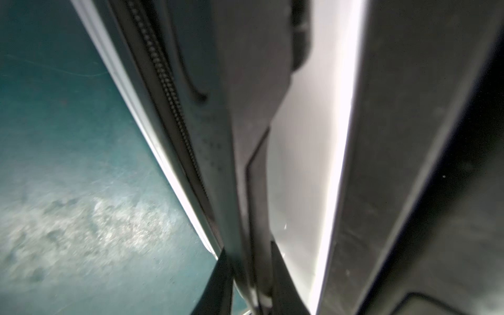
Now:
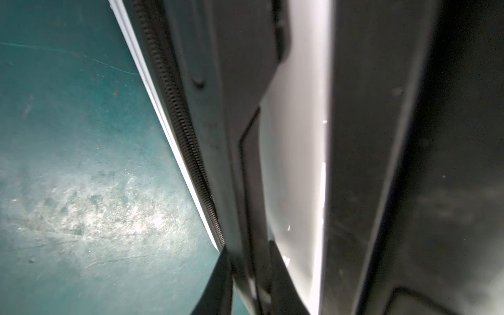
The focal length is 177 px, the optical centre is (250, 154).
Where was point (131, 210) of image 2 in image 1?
[104, 238]
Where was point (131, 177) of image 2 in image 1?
[99, 201]
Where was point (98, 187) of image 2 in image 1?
[56, 220]
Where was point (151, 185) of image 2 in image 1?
[125, 205]
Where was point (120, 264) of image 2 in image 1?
[98, 299]
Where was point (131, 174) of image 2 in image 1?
[98, 198]
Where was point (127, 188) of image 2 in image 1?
[95, 214]
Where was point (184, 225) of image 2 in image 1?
[170, 240]
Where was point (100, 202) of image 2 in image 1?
[60, 238]
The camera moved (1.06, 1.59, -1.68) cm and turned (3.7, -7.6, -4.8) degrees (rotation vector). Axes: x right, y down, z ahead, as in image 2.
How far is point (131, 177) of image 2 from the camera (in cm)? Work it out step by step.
Same point in image 1: (99, 201)
Lens distortion: small
With the camera's turn undone = (99, 201) rotated by (-3.7, 7.6, 4.8) degrees = (130, 197)
Parallax in y = 197 - 177 = 20 px
Pixels from centre = 197 - 154 = 43 px
Depth = (focal length · move down - pixels from centre · move ahead) / parallax = (177 · 1.59 - 43 · (-1.68)) / 20 = (281.43 - (-72.24)) / 20 = 353.67 / 20 = 17.7 cm
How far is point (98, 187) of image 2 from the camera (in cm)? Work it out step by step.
Same point in image 1: (56, 220)
Lens distortion: small
With the camera's turn undone = (56, 220) rotated by (-3.7, 7.6, 4.8) degrees = (93, 210)
Parallax in y = 210 - 187 = 23 px
Pixels from centre = 210 - 154 = 56 px
Depth = (focal length · move down - pixels from centre · move ahead) / parallax = (177 · 1.59 - 56 · (-1.68)) / 23 = (281.43 - (-94.08)) / 23 = 375.51 / 23 = 16.3 cm
